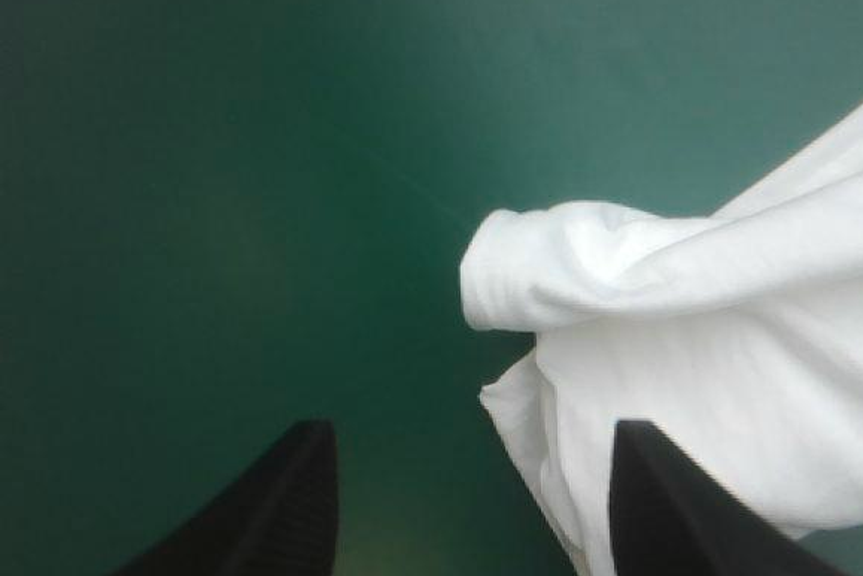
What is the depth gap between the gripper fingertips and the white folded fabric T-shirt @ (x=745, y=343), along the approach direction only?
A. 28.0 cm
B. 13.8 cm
B
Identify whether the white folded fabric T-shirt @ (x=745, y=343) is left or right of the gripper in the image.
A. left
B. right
B
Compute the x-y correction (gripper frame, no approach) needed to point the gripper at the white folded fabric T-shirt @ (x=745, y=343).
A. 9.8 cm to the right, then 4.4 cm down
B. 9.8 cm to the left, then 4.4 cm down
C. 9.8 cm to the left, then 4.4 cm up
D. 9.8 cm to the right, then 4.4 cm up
A
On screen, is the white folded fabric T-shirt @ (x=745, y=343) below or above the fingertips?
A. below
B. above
B
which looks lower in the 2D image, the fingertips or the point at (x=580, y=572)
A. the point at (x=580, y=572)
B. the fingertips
A
